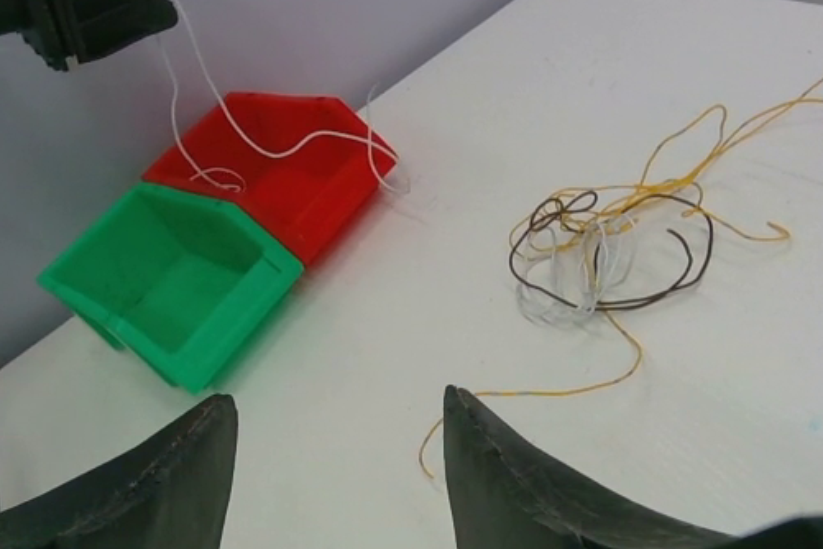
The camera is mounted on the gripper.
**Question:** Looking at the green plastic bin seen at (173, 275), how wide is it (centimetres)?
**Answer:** ~12.6 cm

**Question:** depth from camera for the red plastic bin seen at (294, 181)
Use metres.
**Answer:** ~0.588 m

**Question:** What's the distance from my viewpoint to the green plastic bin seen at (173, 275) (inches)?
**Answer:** ~22.8 in

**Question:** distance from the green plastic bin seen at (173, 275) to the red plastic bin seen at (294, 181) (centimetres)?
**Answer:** ~13.7 cm

